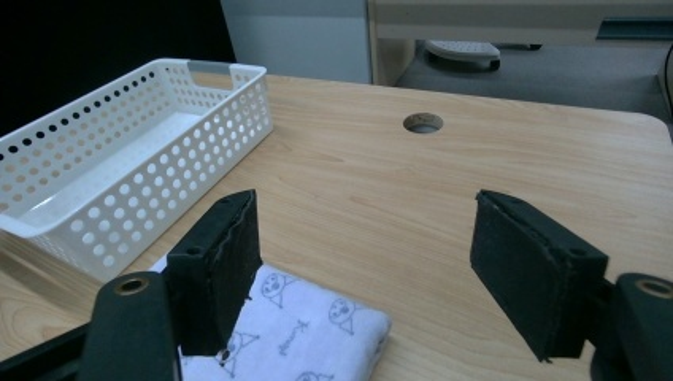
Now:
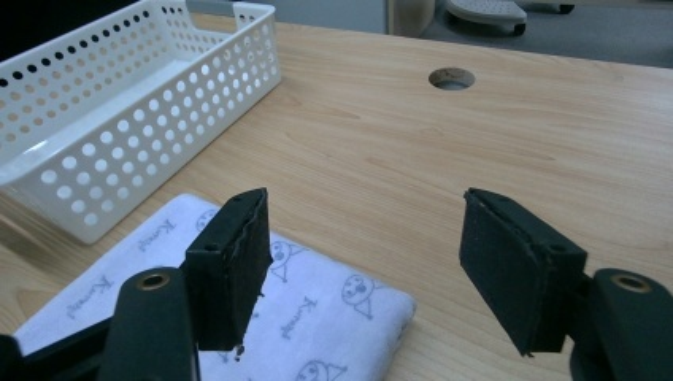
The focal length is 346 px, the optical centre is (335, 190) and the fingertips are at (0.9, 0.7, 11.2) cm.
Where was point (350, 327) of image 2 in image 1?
[336, 342]
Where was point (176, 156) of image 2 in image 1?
[182, 201]
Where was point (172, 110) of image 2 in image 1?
[179, 162]
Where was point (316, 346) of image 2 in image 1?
[308, 360]
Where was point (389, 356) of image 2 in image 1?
[369, 366]
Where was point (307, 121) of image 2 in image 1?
[296, 165]
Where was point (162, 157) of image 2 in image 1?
[170, 203]
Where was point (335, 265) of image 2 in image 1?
[323, 292]
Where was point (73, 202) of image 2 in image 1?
[95, 246]
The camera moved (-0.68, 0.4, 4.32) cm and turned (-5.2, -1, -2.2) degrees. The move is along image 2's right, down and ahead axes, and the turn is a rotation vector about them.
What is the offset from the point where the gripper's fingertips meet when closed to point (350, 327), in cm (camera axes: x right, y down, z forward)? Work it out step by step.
Match in image 1: (336, 342)
Lens distortion: small
With the camera's turn undone = (336, 342) rotated by (5.2, 1, 2.2) degrees = (337, 306)
Shift in y = 306 − 327 = -21 px
Pixels from centre = 306 − 190 = 116 px
Depth = (focal length × move down − pixels from centre × move ahead) ÷ shift = (346 × 0.4 − 116 × 4.32) ÷ (-21) = (138.4 − 501.12) ÷ (-21) = -362.72 ÷ (-21) = 17.3 cm
Right of the camera = (x − centre x) × depth ÷ focal length = (350 − 335) × 17.3 ÷ 346 = 0.8 cm
Down from the camera = (y − centre y) × depth ÷ focal length = (327 − 190) × 17.3 ÷ 346 = 6.8 cm
Offset = (right, down, depth) − fingertips = (0.8, 6.8, 17.3) − (0.9, 0.7, 11.2) = (-0.1, 6.1, 6.1) cm
Between the fingers? no
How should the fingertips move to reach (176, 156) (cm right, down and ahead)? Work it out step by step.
Match in image 1: (182, 201)
Lens distortion: small
With the camera's turn undone = (182, 201) rotated by (5.2, 1, 2.2) degrees = (189, 164)
Shift in x = 189 − 176 = 13 px
Pixels from centre = 189 − 335 = -146 px
Depth = (focal length × move right − pixels from centre × move ahead) ÷ shift = (346 × (-0.68) − (-146) × 4.32) ÷ 13 = (-235.28 − (-630.72)) ÷ 13 = 395.44 ÷ 13 = 30.4 cm
Right of the camera = (x − centre x) × depth ÷ focal length = (176 − 335) × 30.4 ÷ 346 = -14.0 cm
Down from the camera = (y − centre y) × depth ÷ focal length = (156 − 190) × 30.4 ÷ 346 = -3.0 cm
Offset = (right, down, depth) − fingertips = (-14.0, -3.0, 30.4) − (0.9, 0.7, 11.2) = (-14.9, -3.7, 19.2) cm
Between the fingers? no
